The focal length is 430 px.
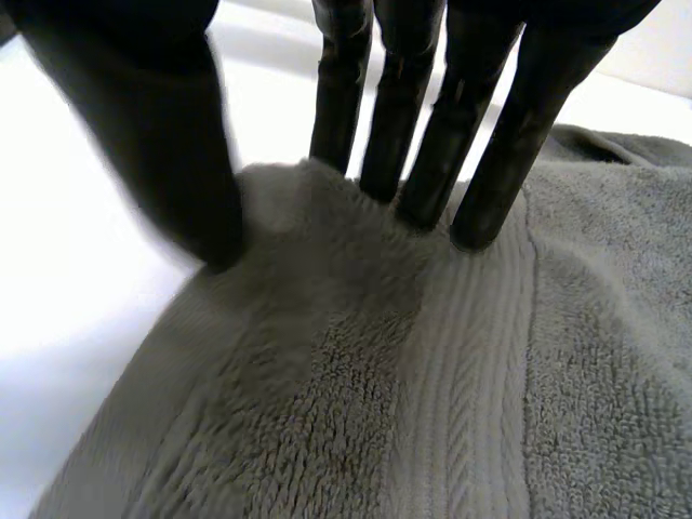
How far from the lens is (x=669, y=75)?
679mm

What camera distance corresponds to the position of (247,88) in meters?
0.353

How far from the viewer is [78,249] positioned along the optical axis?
0.190 m

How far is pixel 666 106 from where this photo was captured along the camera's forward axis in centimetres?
62.0
